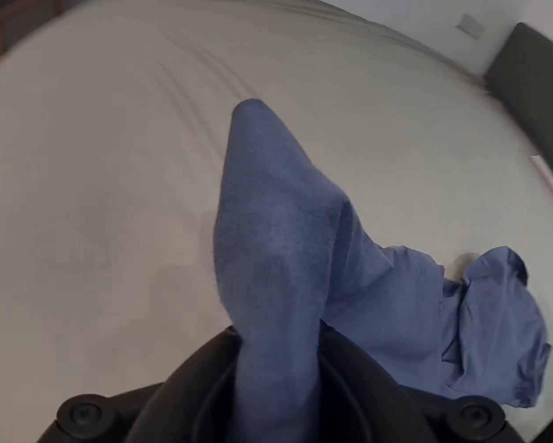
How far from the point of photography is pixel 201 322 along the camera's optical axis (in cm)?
18.4

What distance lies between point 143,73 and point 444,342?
1.762 feet

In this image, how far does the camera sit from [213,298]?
0.639 ft

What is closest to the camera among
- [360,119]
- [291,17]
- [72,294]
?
[72,294]

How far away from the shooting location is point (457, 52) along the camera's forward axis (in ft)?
3.089

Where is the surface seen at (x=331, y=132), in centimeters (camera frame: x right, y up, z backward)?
(7.7, 12.4, -33.1)

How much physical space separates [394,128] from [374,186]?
0.544ft

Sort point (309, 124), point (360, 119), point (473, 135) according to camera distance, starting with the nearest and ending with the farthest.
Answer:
1. point (309, 124)
2. point (360, 119)
3. point (473, 135)

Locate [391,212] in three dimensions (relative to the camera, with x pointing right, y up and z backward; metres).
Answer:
(0.138, 0.009, -0.281)

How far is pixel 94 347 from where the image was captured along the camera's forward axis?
151mm

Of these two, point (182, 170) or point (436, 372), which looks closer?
point (436, 372)

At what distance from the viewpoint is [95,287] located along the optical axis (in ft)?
0.570

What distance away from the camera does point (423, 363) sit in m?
0.175

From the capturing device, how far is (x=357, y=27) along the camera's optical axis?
0.742 metres

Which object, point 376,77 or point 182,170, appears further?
point 376,77

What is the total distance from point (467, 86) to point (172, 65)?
111.6cm

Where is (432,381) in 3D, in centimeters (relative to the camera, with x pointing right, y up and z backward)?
(14.0, -14.8, -17.1)

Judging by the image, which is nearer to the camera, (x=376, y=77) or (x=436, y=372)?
(x=436, y=372)

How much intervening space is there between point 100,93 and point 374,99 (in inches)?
18.73

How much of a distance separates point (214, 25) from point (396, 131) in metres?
0.485

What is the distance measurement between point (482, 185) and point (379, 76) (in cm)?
34.2

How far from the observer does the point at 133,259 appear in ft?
0.637

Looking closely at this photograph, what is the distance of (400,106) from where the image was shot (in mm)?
439
